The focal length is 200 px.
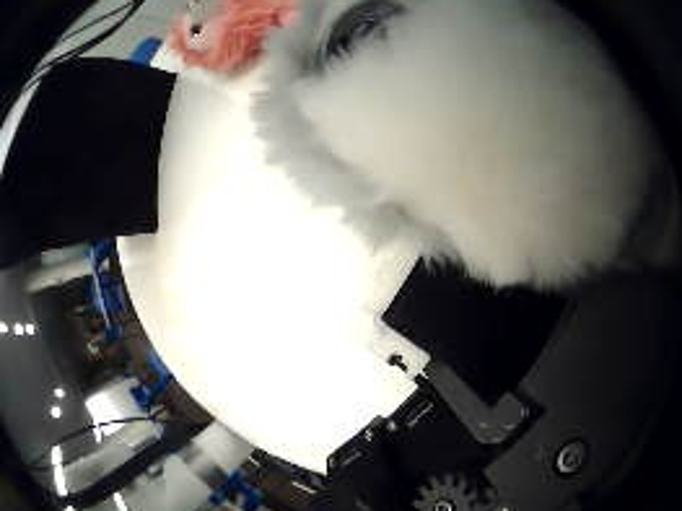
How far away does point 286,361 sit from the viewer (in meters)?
0.144

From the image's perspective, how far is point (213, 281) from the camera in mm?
167

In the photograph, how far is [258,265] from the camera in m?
0.142

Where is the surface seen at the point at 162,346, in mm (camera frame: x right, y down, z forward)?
(-365, 179, 273)

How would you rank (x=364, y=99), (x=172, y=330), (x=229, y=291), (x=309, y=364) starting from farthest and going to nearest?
(x=172, y=330) → (x=229, y=291) → (x=309, y=364) → (x=364, y=99)

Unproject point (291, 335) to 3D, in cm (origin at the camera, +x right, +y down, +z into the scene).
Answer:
(-3.7, 6.1, 13.8)

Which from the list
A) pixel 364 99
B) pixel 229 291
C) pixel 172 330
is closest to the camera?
pixel 364 99

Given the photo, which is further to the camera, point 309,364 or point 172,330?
point 172,330

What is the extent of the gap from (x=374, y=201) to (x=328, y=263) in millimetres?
46

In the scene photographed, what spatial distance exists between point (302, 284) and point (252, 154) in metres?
0.105

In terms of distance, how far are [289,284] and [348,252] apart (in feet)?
0.163

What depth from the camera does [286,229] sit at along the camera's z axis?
0.128 metres

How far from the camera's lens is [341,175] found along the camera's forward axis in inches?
4.35

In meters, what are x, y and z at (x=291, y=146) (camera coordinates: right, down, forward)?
(-0.032, -0.074, 0.119)

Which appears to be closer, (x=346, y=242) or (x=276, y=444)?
(x=346, y=242)

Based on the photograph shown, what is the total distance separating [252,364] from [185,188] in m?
0.203

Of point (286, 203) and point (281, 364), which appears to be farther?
point (281, 364)

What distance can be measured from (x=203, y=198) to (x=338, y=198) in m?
0.140

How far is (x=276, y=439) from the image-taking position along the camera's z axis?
0.176 metres

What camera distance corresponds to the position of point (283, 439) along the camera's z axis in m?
0.170

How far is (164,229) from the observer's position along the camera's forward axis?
0.657 ft

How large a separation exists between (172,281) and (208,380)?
0.500 ft

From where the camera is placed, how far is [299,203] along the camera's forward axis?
0.401ft
